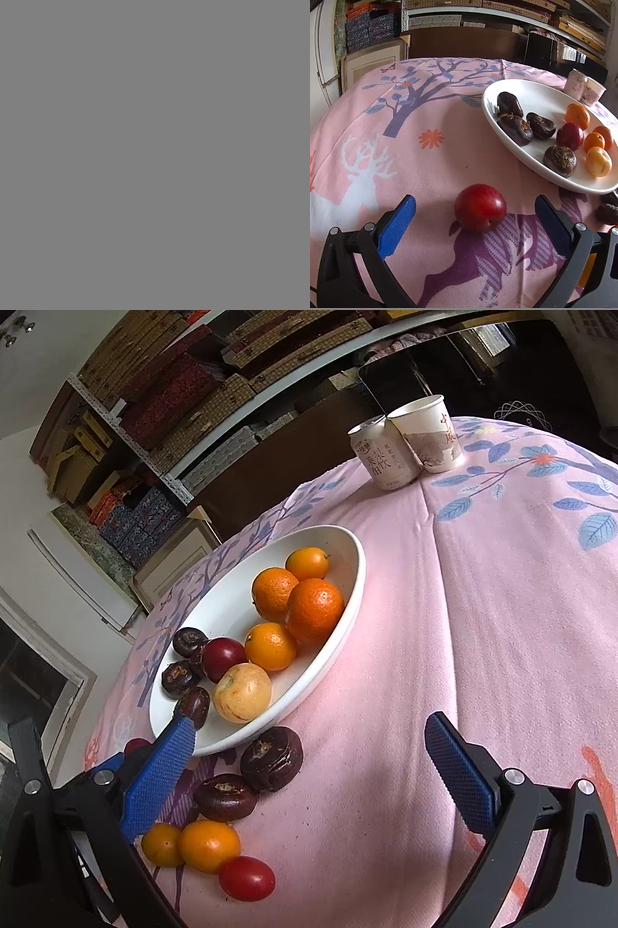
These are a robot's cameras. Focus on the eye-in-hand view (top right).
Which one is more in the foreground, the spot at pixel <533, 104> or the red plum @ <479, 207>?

the red plum @ <479, 207>

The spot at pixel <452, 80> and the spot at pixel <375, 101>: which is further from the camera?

the spot at pixel <452, 80>

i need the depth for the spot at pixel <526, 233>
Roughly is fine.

11 cm

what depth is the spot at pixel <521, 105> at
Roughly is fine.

23 cm

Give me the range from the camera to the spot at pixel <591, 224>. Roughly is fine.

10 cm

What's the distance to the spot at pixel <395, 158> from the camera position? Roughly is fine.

16 cm

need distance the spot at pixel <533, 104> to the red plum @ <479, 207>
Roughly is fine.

23 cm

